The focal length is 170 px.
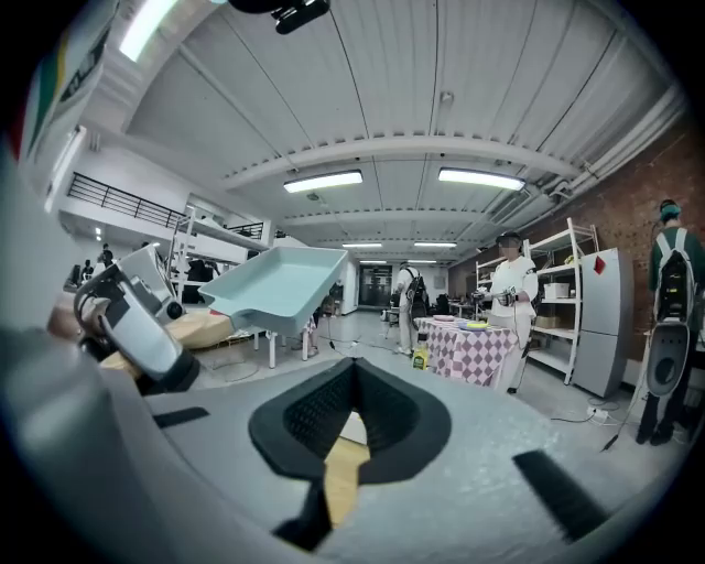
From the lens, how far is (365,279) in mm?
6174

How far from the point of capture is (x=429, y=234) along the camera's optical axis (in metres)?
4.714

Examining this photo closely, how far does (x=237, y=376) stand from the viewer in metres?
1.562

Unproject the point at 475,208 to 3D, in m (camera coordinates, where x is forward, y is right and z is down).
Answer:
(3.008, 2.670, -1.510)

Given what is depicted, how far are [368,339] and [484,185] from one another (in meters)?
3.820

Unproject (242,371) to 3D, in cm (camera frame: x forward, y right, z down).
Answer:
(168.9, -138.6, 118.3)

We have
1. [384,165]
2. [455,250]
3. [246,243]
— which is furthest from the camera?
[455,250]

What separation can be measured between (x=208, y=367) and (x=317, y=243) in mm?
5139

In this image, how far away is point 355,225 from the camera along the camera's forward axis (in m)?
4.519

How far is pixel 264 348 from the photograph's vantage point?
8.362ft

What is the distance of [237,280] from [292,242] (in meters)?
6.441

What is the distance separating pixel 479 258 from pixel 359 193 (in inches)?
161.53

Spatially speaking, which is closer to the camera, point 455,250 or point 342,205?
point 342,205

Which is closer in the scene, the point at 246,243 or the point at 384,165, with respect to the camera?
the point at 384,165

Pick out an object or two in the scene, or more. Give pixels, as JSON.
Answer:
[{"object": "pan", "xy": [275, 285]}]

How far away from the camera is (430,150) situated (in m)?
1.585

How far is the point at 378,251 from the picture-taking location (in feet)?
19.103

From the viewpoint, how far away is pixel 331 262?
1.042 feet
